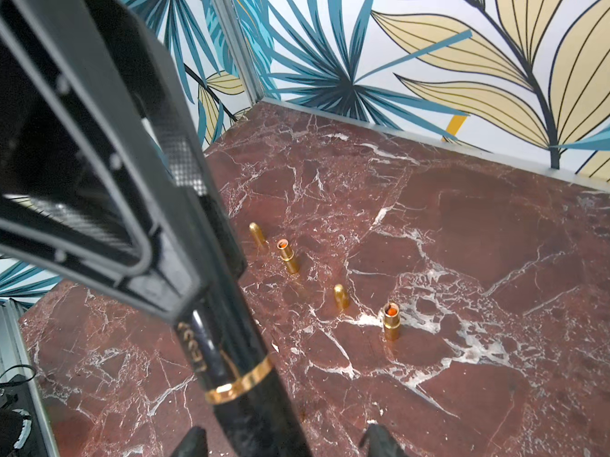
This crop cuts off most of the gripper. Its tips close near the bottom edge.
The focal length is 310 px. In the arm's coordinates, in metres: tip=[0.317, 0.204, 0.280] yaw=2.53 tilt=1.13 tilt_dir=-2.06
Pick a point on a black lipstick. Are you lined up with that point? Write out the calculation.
Black lipstick: at (233, 371)
Going straight down, the gripper lands at: (285, 441)
Gap right in the image ~ -0.004 m
Gap up in the image ~ 0.009 m
Image right, in the arm's axes = (cos(yaw), sin(yaw)) = (cos(2.53), sin(2.53)) = (-0.819, 0.574)
Image up, in the arm's axes = (-sin(yaw), cos(yaw)) = (-0.574, -0.819)
Move = gap right * image right + gap up * image up = -0.004 * (-0.819, 0.574) + 0.009 * (-0.574, -0.819) = (-0.002, -0.010) m
Goal = tip + move = (0.317, 0.204) + (-0.002, -0.010) = (0.315, 0.194) m
Distance to move = sqrt((-0.002)**2 + (-0.010)**2) = 0.010 m
Lined up (within 0.02 m)? 0.010 < 0.02, so yes
